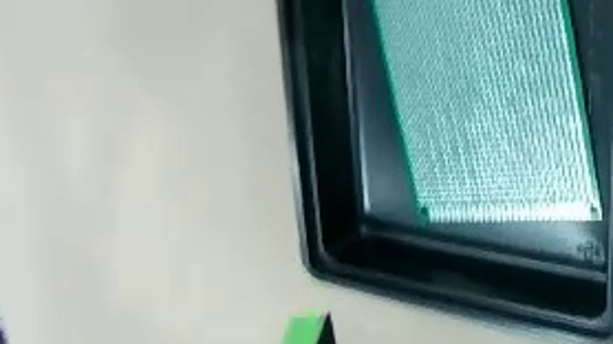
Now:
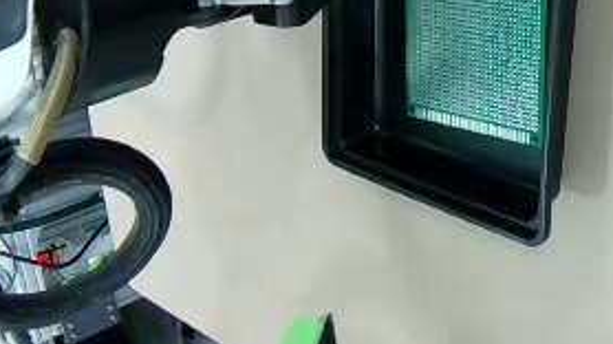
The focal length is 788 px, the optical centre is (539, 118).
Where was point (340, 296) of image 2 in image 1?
out of view
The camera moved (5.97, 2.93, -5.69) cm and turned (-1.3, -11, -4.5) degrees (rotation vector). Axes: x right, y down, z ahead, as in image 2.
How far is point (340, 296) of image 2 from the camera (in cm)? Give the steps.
In image 1: out of view, so can't triangulate
Estimated depth ≈ 46.9 cm
